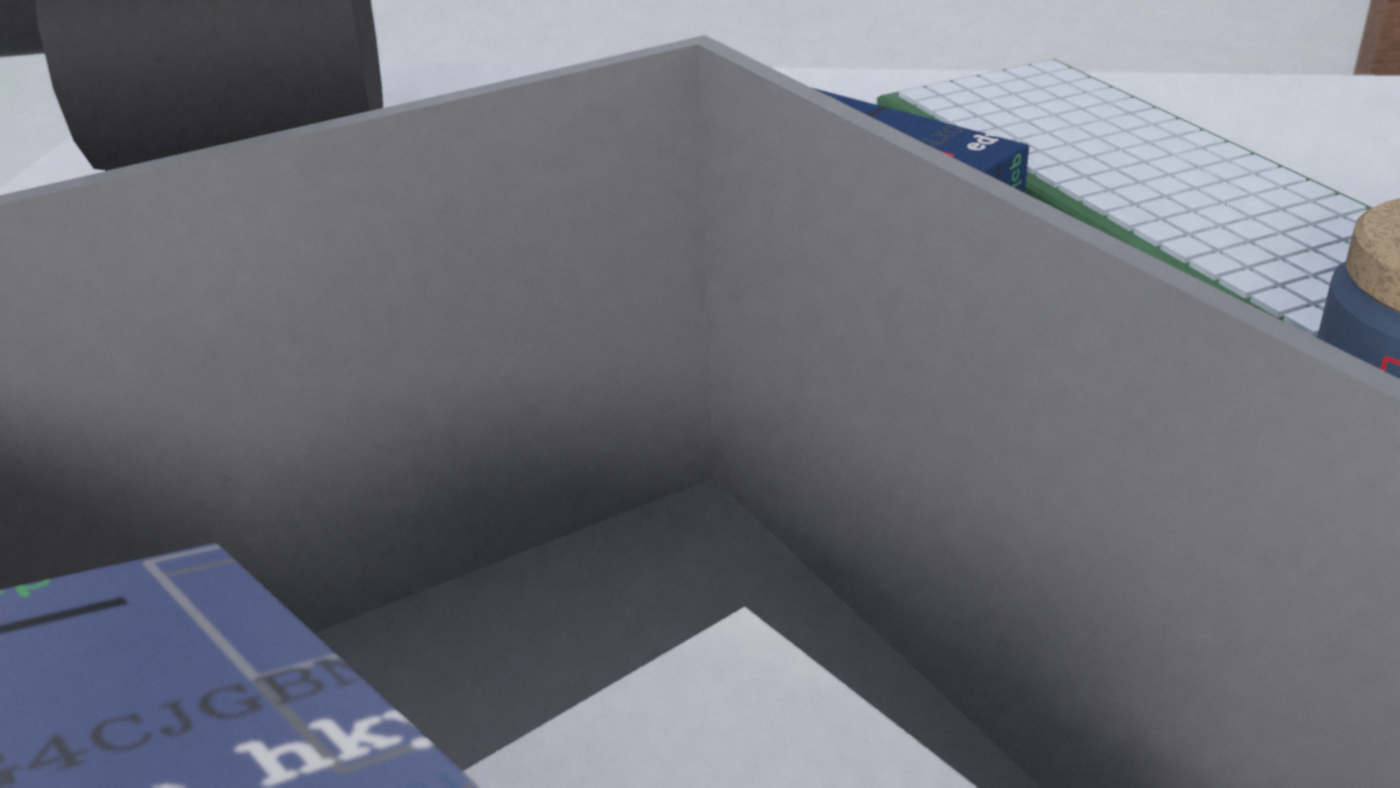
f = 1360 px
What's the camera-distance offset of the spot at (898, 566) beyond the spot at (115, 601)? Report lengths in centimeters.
approximately 19.1cm

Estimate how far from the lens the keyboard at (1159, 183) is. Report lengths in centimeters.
approximately 68.7cm

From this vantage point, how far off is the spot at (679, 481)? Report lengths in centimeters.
approximately 50.5cm

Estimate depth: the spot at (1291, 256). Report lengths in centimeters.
approximately 62.2cm

